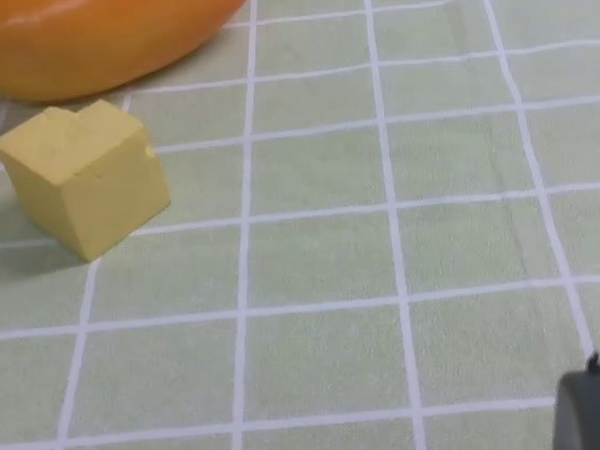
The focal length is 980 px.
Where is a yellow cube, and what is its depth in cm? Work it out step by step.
Pixel: (78, 158)
Endpoints: (47, 108), (125, 236)
Size in pixels = √((125 − 47)² + (236 − 108)²) = 150 px
Real size ≈ 4.7 cm
Distance = focal length × real size / size in pixels = 980 × 4.7 / 150 = 30.7 cm
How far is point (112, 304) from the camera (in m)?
0.297
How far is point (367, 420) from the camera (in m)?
0.257
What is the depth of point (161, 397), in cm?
27.0
